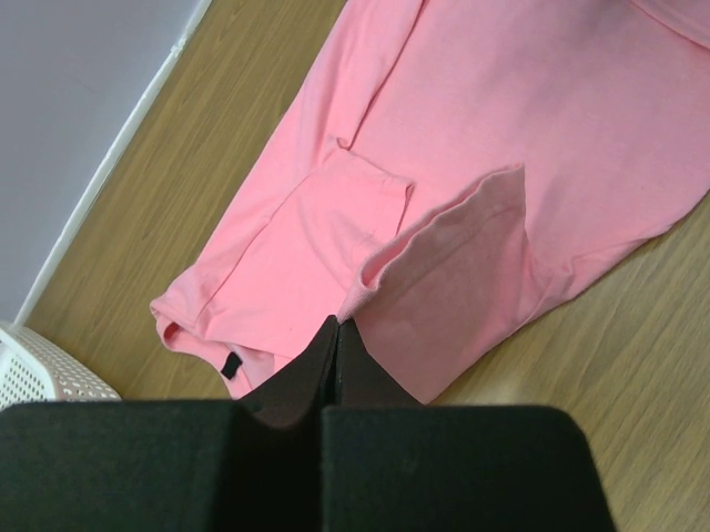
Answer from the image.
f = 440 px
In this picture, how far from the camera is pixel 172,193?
19.6 inches

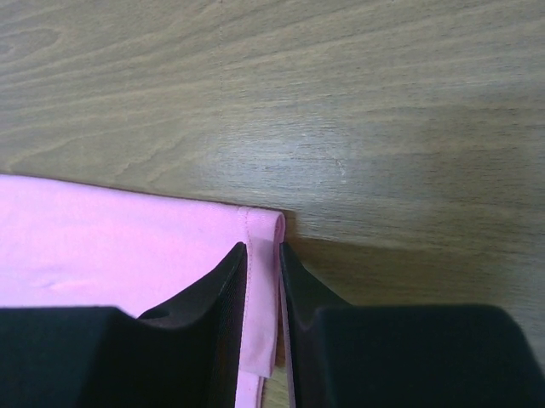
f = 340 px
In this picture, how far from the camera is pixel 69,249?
9.7 inches

